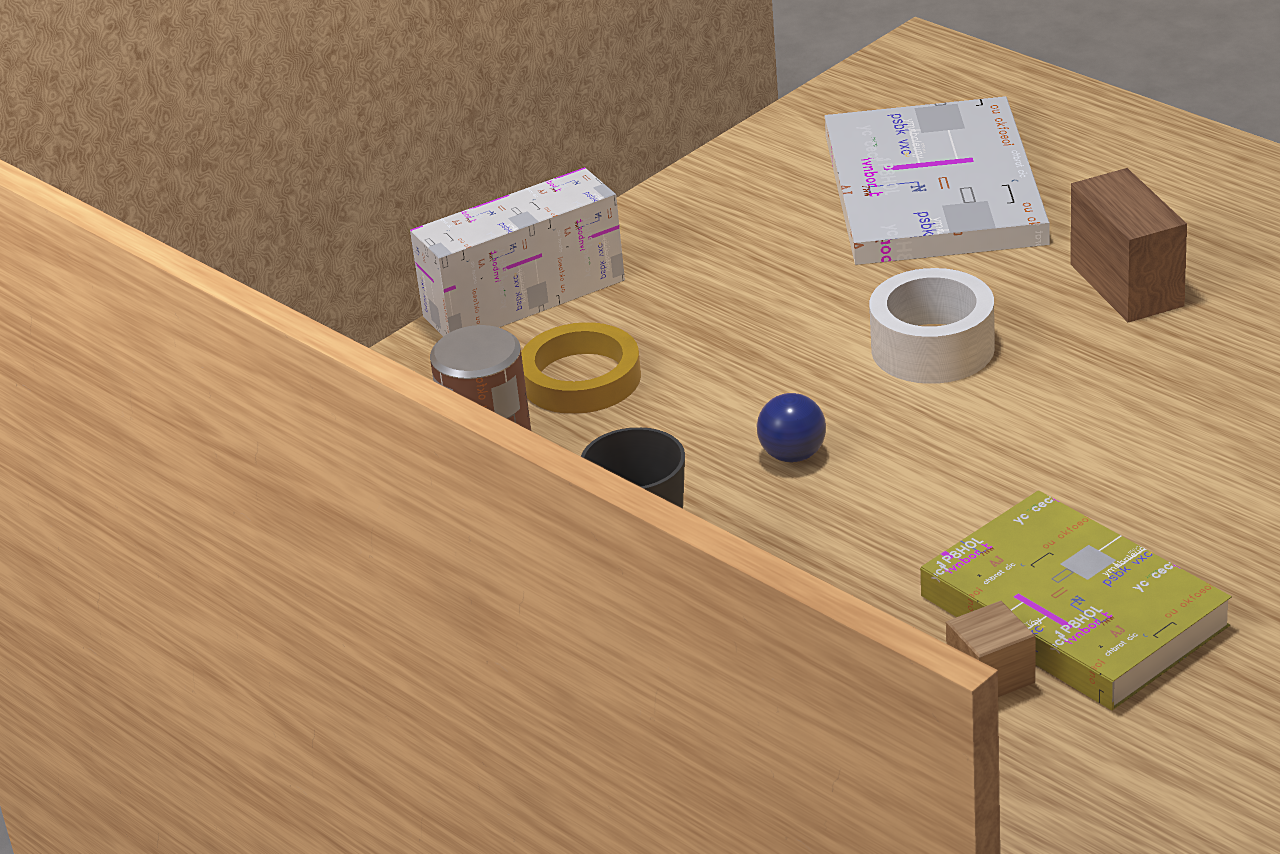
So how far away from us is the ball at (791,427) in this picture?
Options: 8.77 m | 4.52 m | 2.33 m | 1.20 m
2.33 m

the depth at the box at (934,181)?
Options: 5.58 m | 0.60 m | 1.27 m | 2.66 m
2.66 m

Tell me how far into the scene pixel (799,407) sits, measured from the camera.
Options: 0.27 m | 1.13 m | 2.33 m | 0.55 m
2.33 m

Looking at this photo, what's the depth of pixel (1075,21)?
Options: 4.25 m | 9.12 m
4.25 m

